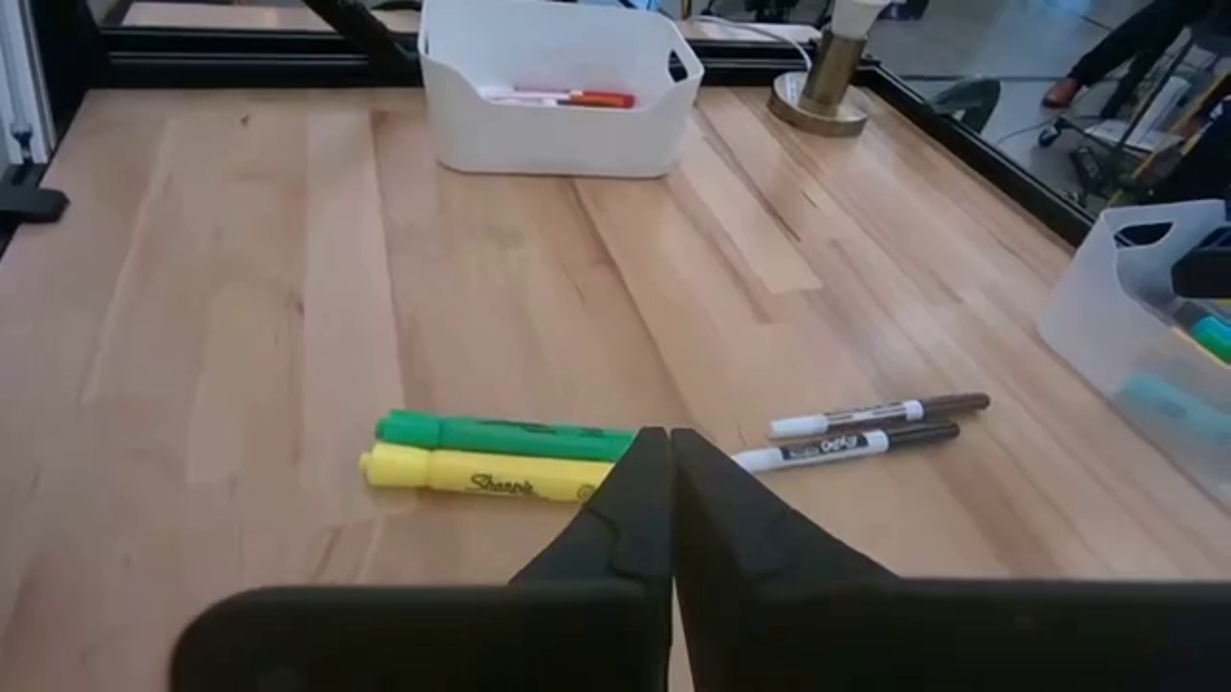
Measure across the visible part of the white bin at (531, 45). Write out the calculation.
Physical size ~ 18.3 cm
Edge pixels: (426, 84), (695, 92)
Size in the image = sqrt((695 - 426)**2 + (92 - 84)**2) = 269 px
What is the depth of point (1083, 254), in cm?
38.4
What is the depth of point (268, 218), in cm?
38.6
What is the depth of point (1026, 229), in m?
0.509
